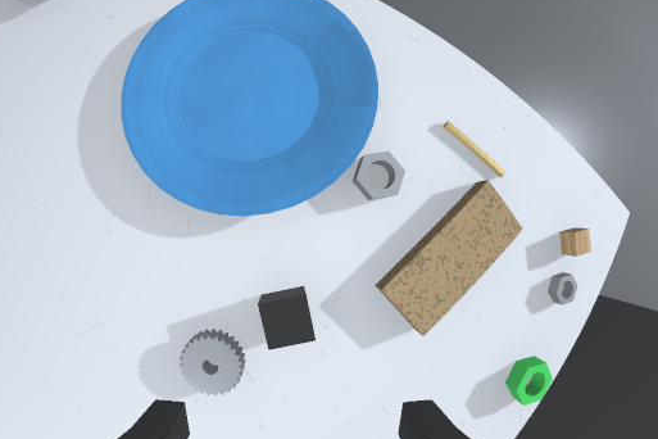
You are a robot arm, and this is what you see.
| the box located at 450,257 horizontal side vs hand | Right. |
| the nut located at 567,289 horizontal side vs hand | Right. |
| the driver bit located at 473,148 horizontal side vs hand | Right. |
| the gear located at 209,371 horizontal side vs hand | Left. |
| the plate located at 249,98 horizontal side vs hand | Left. |
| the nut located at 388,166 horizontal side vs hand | Right. |
